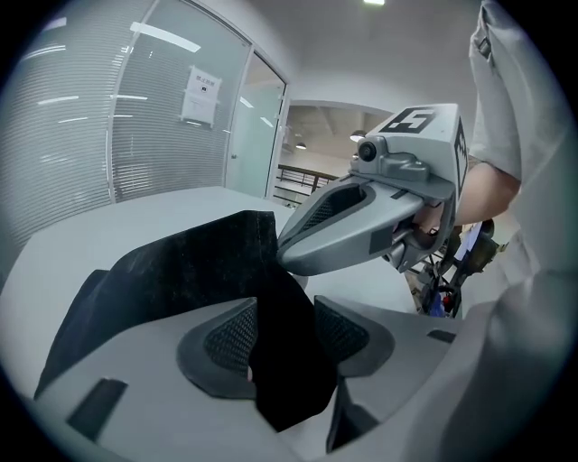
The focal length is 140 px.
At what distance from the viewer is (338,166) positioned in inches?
166.24

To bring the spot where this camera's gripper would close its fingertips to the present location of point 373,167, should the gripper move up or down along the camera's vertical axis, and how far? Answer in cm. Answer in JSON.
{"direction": "up", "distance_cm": 11.3}

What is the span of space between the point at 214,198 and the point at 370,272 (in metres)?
0.625

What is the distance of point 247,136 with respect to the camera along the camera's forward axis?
4.691 ft

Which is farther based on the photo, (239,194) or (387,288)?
(239,194)

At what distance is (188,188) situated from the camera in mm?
994

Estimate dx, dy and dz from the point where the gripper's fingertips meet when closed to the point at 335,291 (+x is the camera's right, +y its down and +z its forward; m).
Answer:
(0.083, 0.058, 0.121)

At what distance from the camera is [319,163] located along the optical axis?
14.416 feet

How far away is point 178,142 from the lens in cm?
75.0

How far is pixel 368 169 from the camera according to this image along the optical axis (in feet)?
0.368

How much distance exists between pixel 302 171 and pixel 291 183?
15.46 inches

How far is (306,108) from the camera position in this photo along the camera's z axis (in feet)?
10.241

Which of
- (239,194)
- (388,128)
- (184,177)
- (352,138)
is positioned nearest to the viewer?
(388,128)

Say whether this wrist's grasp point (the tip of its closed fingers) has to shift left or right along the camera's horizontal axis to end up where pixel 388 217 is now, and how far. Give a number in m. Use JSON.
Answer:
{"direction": "right", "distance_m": 0.055}

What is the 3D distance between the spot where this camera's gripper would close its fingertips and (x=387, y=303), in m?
0.235

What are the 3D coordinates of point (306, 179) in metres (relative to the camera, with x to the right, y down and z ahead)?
(0.357, -0.908, 2.266)

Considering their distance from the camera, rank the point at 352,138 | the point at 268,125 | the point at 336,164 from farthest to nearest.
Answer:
the point at 336,164 → the point at 352,138 → the point at 268,125

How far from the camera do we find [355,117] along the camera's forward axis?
8.920 feet

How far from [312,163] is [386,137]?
4975 millimetres

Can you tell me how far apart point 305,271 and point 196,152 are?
52.00 inches

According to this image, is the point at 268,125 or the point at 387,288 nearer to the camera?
the point at 387,288

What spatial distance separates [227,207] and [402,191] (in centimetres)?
50.4

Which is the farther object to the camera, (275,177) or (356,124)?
(356,124)

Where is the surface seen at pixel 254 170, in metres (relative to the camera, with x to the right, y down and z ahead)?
(-0.450, -0.854, 1.808)

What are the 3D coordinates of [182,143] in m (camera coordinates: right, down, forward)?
(-0.790, -0.677, 0.785)

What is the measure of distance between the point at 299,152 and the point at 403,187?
5089 millimetres

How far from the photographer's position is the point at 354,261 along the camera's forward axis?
0.080 meters
